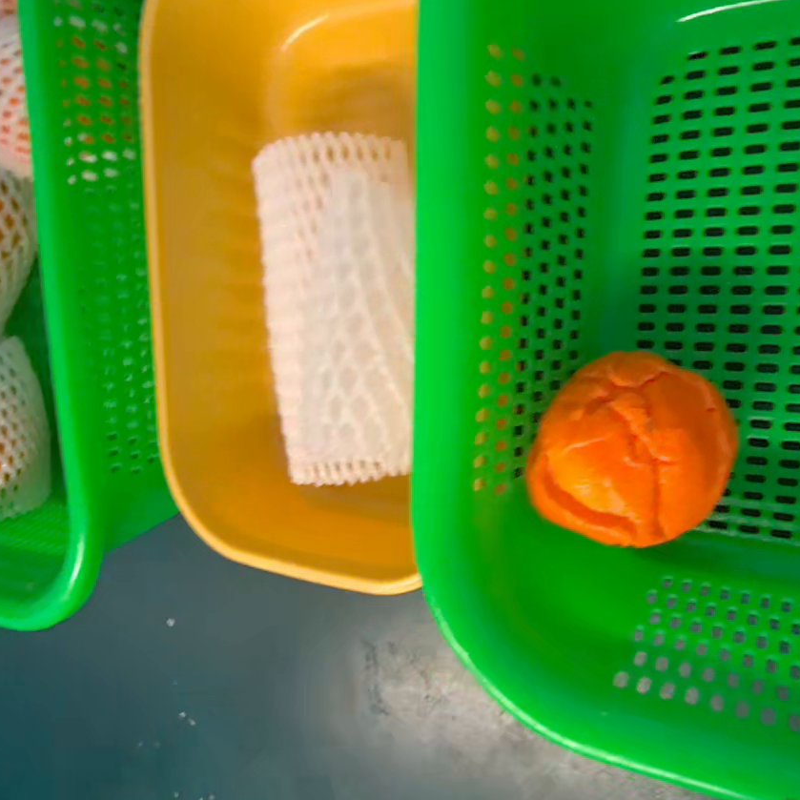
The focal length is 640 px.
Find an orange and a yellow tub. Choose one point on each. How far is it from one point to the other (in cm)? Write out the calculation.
Orange: pixel (631, 463), depth ~ 20.4 cm
Yellow tub: pixel (276, 38), depth ~ 29.7 cm
Gap in the image plane ~ 23.6 cm
Depth gap = 29.7 - 20.4 = 9.3 cm
Straight-line distance = sqrt(gap in the image plane**2 + depth gap**2) = sqrt(23.6**2 + 9.3**2) = 25.4 cm
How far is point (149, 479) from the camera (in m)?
0.326
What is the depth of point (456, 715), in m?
0.334
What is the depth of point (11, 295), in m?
0.382
